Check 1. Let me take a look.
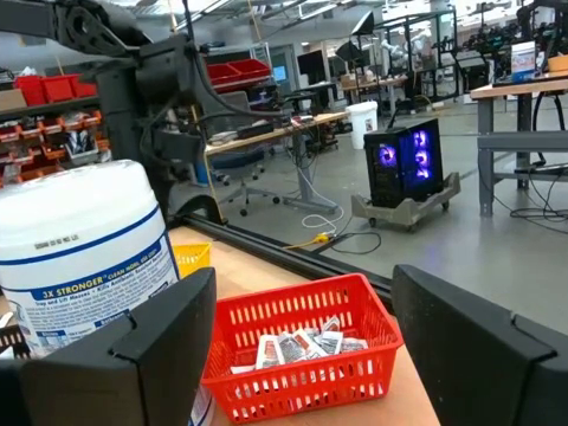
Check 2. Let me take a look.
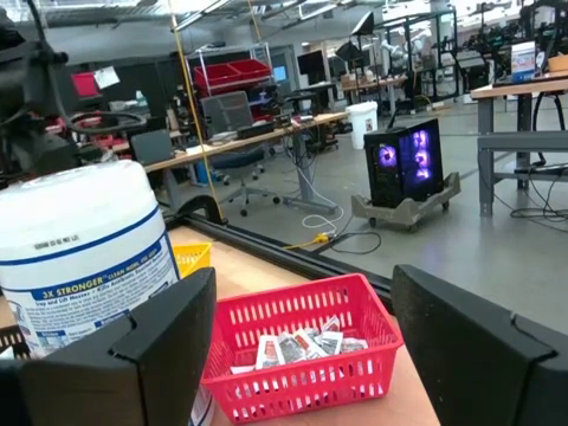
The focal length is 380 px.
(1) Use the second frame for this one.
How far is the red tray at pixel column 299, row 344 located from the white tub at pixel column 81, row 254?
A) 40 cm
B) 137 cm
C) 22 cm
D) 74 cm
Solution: C
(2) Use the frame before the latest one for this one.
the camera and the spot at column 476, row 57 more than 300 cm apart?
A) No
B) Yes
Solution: B
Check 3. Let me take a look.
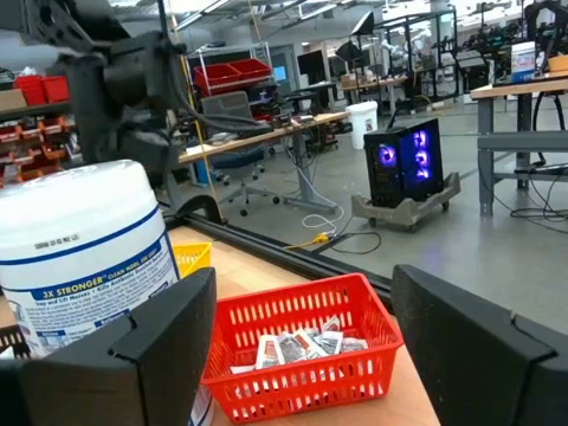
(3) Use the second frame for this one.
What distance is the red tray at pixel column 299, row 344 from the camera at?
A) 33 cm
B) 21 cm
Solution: A
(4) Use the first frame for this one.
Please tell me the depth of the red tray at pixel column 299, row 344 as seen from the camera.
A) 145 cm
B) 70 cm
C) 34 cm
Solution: C
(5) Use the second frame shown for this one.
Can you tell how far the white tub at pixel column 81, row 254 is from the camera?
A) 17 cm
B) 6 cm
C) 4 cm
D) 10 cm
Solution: A
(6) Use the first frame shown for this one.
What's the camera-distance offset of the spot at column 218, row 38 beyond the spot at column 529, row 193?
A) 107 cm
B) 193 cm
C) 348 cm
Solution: B
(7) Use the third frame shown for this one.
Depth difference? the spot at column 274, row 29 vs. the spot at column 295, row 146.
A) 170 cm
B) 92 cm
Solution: A
